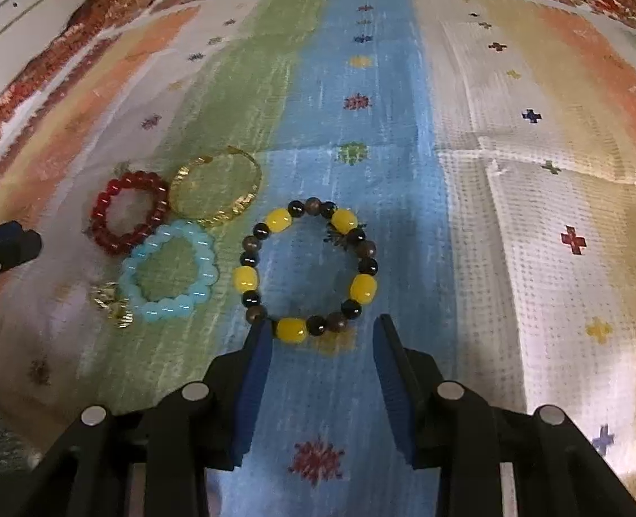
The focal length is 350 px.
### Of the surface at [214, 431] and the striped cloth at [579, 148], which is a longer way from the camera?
striped cloth at [579, 148]

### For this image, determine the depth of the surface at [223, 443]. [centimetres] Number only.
6.6

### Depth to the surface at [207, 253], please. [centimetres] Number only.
19.6

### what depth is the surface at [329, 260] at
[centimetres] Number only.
18.3

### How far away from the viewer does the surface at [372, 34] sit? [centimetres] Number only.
30.8

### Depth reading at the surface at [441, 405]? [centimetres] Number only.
7.3

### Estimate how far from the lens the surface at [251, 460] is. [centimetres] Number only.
13.4

